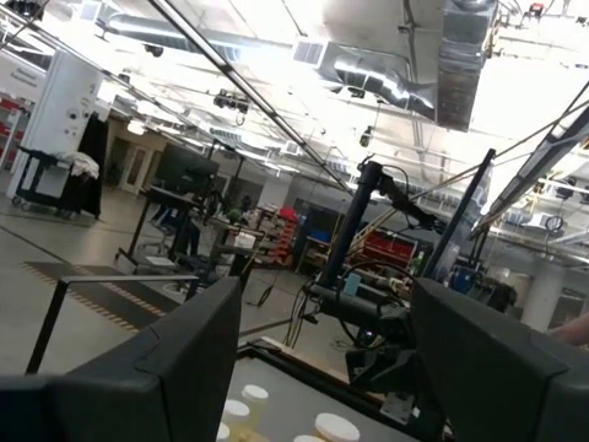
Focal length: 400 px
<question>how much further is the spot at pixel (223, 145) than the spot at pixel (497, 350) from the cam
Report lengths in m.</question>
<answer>5.48</answer>
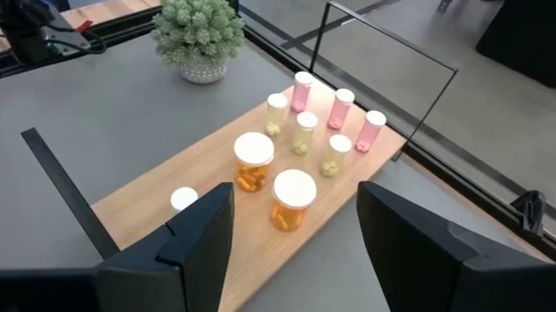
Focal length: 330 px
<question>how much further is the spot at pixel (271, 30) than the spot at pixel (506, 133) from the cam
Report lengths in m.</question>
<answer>0.45</answer>
